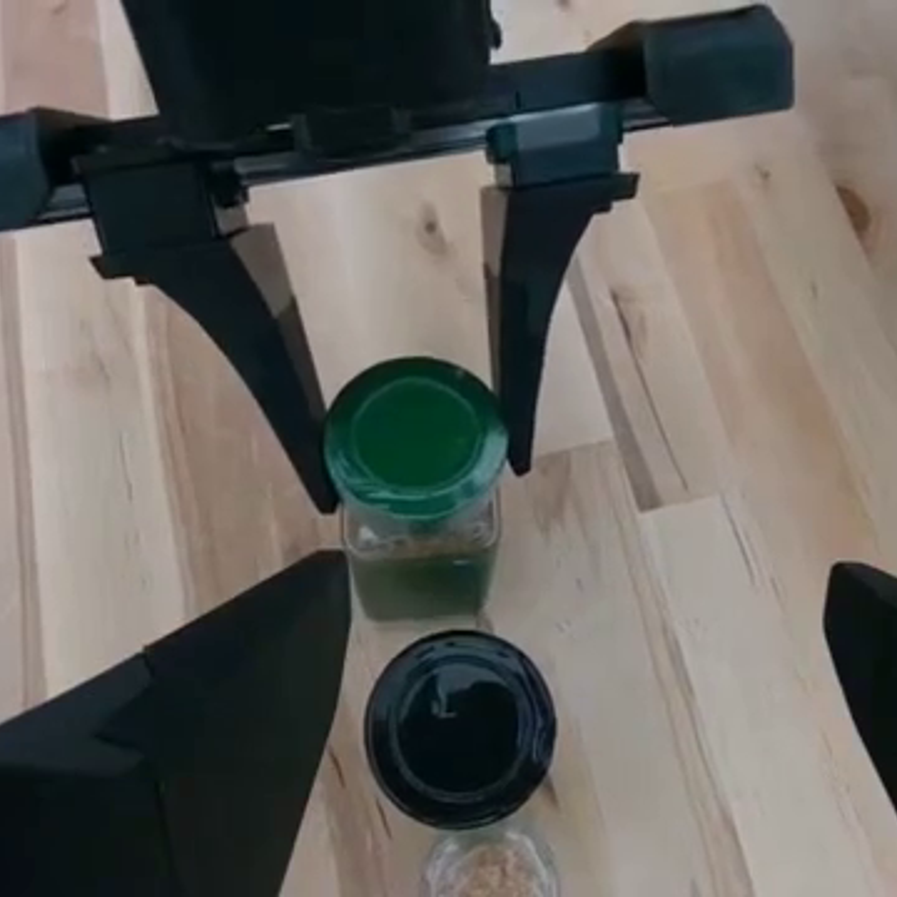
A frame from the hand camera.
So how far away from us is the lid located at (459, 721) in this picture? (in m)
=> Close to 0.185 m.
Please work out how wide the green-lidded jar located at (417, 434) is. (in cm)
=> That'd be about 3.7 cm.
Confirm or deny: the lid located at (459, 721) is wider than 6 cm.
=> no
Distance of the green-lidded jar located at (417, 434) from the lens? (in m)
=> Approximately 0.195 m.
